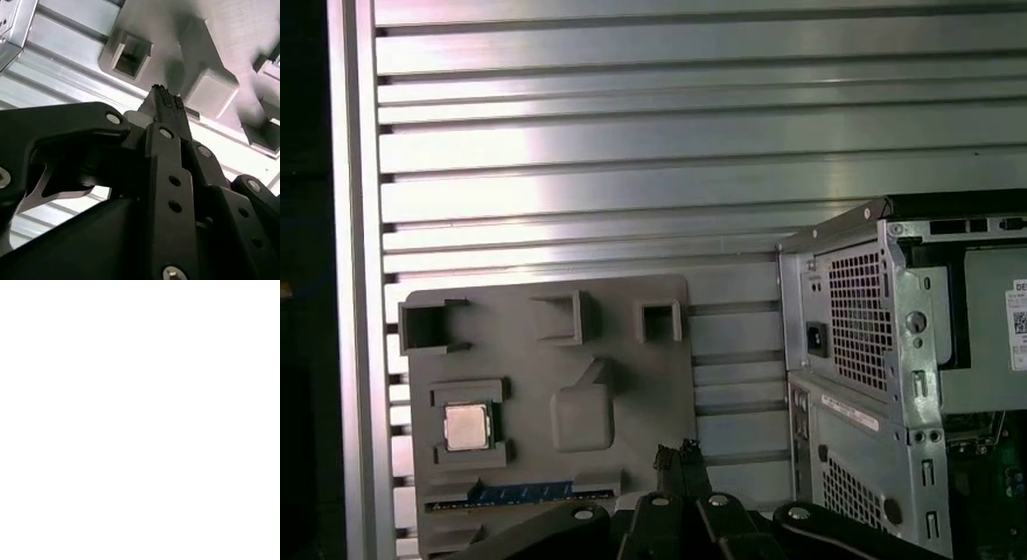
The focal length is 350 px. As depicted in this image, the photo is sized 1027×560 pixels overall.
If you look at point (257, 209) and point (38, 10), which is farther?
point (38, 10)

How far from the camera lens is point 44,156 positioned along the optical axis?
0.10 metres

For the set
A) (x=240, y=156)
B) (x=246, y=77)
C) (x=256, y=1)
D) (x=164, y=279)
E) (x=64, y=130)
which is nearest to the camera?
(x=164, y=279)

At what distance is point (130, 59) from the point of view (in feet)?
1.11

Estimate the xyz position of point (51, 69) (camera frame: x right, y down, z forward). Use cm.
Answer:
(-9.3, -7.5, 36.9)

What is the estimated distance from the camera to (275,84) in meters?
0.36

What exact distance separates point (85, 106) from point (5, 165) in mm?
42

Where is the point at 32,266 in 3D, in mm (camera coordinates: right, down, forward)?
(-19, 23, 62)

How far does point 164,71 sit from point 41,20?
0.434 feet

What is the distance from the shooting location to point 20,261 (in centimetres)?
6.2

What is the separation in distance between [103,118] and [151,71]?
25.4cm

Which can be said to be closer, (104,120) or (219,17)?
(104,120)

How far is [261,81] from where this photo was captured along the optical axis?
1.182ft

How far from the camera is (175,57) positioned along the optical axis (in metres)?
0.35

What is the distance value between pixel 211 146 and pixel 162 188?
0.34 meters

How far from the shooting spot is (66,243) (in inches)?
2.77

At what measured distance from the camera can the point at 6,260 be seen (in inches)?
2.44

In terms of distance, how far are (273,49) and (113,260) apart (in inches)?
12.73

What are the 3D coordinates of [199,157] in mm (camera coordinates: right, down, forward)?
(21, 6, 123)

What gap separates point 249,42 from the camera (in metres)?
0.34

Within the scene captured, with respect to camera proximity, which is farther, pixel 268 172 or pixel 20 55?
pixel 268 172

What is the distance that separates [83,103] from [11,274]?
2.60 inches

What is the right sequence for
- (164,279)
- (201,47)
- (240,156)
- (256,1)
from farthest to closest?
(240,156), (256,1), (201,47), (164,279)
